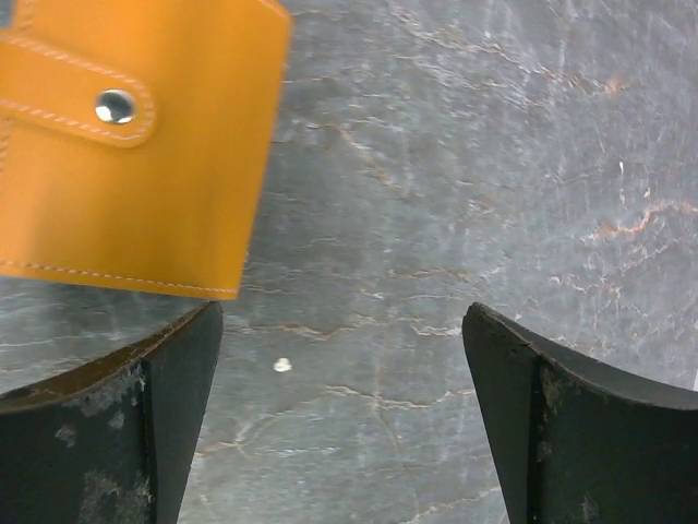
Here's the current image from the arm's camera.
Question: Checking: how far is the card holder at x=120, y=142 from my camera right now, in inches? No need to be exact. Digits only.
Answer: 5

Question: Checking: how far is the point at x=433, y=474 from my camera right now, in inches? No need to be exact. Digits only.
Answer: 9

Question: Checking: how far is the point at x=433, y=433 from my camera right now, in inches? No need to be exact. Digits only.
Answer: 9

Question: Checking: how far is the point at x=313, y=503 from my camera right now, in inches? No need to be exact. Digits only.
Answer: 8

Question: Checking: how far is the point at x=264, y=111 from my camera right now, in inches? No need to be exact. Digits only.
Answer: 6

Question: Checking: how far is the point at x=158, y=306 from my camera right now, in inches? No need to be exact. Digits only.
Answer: 6

